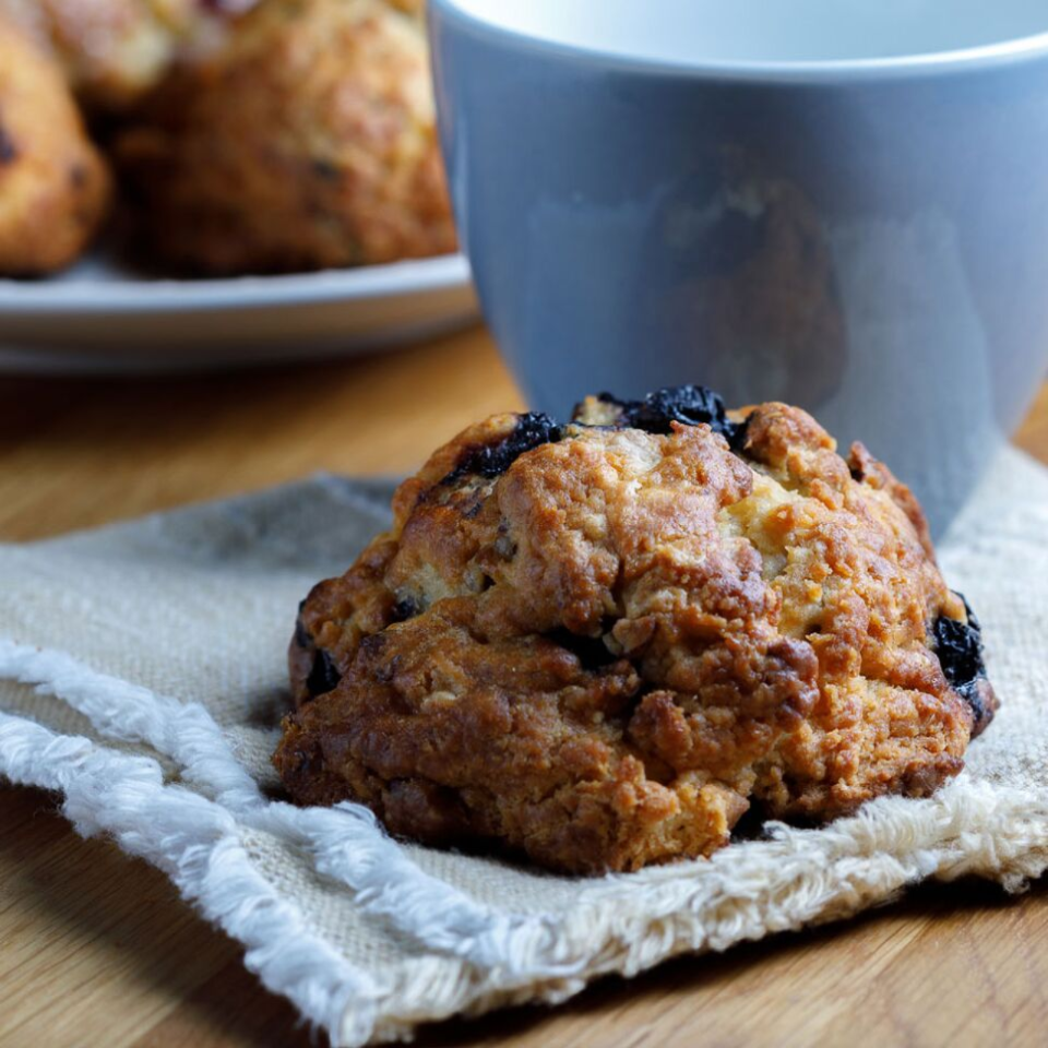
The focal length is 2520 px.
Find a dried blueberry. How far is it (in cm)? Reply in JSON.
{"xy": [680, 412], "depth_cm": 29.6}
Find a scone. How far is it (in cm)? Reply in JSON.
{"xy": [634, 638], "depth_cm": 26.9}
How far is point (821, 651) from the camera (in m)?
0.27
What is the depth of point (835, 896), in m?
0.27
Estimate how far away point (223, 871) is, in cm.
26.2
